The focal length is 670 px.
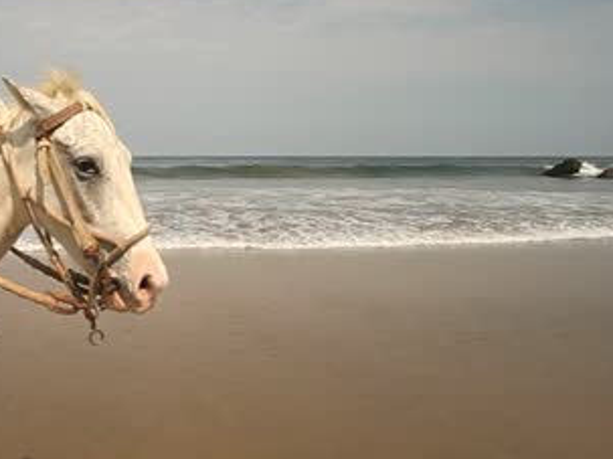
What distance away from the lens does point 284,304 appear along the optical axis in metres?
7.91

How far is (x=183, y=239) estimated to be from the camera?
1241 cm

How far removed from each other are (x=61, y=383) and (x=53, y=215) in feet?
11.4

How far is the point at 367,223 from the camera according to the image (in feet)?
50.6

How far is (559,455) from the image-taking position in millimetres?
4659

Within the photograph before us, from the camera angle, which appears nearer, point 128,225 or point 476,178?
point 128,225

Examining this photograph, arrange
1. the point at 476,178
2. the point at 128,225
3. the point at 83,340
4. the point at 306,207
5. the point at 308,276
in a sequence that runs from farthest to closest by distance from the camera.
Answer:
the point at 476,178 → the point at 306,207 → the point at 308,276 → the point at 83,340 → the point at 128,225

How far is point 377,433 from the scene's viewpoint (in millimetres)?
4751

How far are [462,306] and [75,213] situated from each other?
6.65 meters

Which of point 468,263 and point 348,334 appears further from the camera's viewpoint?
point 468,263

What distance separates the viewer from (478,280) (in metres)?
9.80

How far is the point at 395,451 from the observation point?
14.8ft

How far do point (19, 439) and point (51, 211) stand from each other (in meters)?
2.72

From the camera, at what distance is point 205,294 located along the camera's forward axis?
8.18 meters

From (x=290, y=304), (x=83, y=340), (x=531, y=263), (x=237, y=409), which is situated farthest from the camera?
(x=531, y=263)

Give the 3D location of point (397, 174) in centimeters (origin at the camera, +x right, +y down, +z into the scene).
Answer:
(503, -338, 4486)

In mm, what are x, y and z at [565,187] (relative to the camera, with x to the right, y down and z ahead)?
(9971, -1716, 31213)

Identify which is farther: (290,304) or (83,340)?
(290,304)

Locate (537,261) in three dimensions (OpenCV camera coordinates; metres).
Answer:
(3.29, 0.51, 11.48)

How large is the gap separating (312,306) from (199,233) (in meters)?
5.75

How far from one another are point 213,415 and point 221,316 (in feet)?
8.18

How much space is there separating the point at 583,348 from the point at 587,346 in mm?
97

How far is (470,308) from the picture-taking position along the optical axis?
8.22 meters
